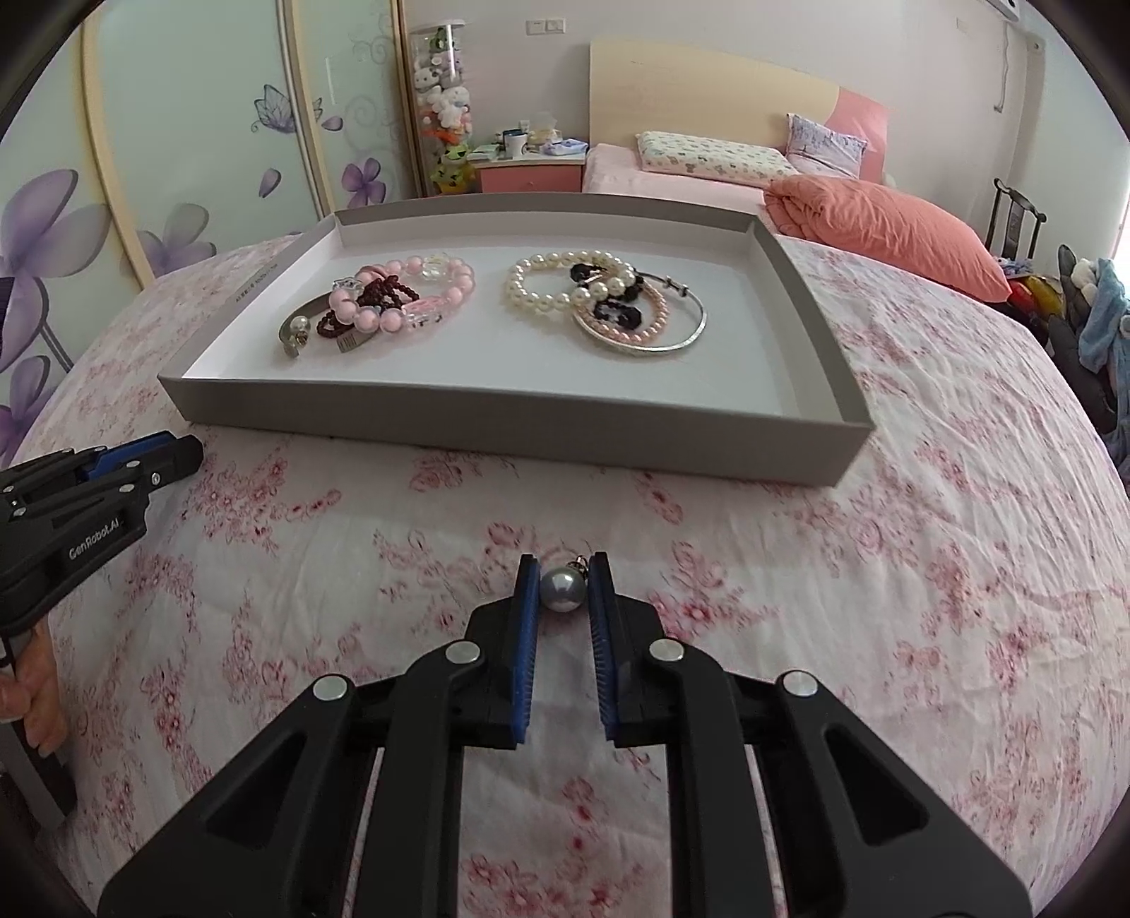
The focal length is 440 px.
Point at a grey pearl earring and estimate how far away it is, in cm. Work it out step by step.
Pixel: (563, 588)
Edges: (563, 565), (563, 612)
Size in the image = 612 - 565 = 47 px
Real size ≈ 1.3 cm
Distance = focal length * real size / size in the image = 440 * 1.3 / 47 = 12.2 cm
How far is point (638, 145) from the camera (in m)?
1.481
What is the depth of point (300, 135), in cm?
95.0
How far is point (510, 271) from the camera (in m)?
0.236
